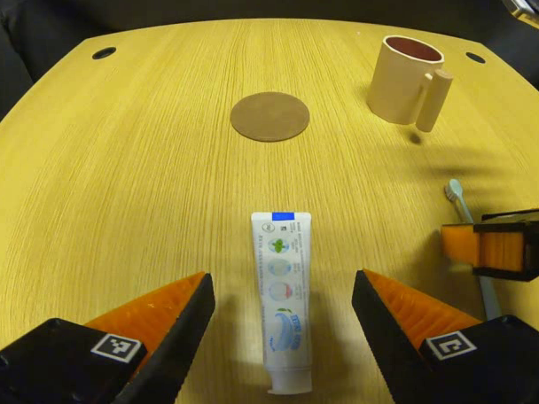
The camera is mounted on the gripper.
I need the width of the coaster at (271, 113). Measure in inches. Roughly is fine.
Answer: 4 inches.
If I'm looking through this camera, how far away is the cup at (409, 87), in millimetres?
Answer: 287 millimetres.
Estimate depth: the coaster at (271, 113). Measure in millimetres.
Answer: 341 millimetres.
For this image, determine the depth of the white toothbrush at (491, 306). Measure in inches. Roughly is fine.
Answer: 7 inches.
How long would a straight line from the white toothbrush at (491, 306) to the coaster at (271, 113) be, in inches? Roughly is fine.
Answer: 13 inches.
